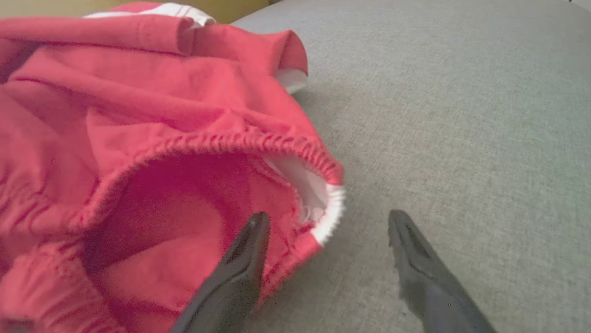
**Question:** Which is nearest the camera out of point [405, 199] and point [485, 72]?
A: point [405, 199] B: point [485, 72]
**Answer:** A

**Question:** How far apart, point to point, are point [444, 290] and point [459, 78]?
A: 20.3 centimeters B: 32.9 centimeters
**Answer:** A

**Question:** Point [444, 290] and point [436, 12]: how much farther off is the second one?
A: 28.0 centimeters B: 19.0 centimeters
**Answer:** A

